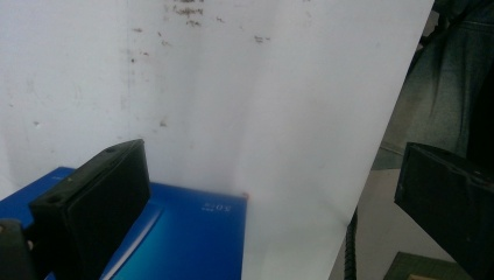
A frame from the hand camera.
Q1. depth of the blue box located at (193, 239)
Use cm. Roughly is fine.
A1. ~25 cm

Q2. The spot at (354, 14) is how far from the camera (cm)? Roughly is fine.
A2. ~25 cm

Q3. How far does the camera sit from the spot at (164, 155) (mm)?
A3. ~311 mm

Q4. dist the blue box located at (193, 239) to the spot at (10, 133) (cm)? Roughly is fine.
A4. ~27 cm

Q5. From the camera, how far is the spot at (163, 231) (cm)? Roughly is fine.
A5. ~25 cm

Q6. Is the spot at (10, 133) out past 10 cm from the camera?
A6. Yes

